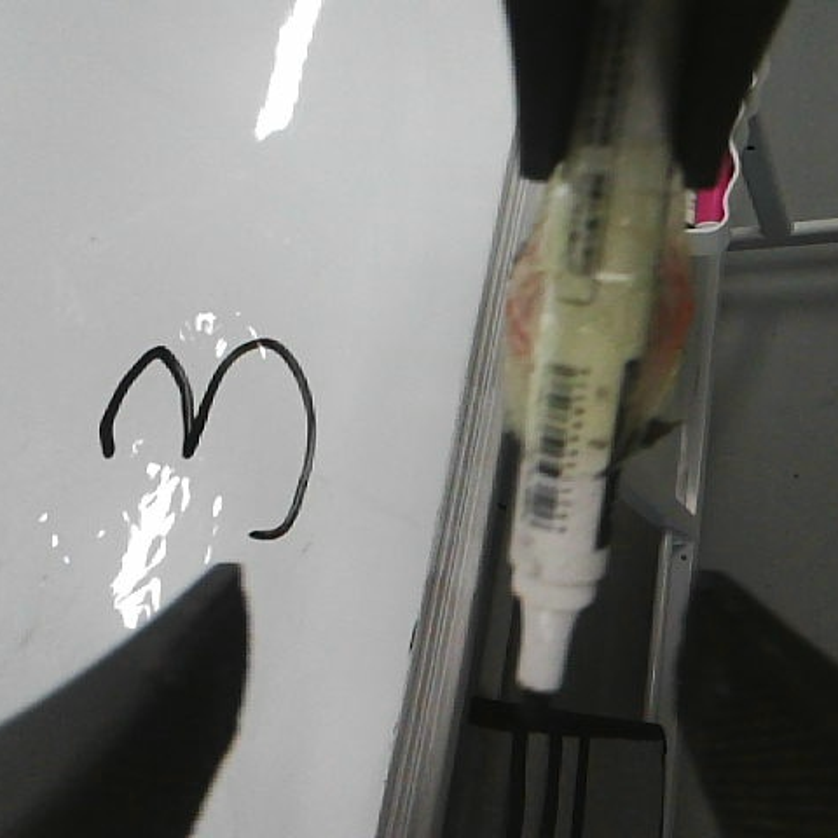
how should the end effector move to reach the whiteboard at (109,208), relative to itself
left 0.109 metres, up 0.028 metres, forward 0.179 metres
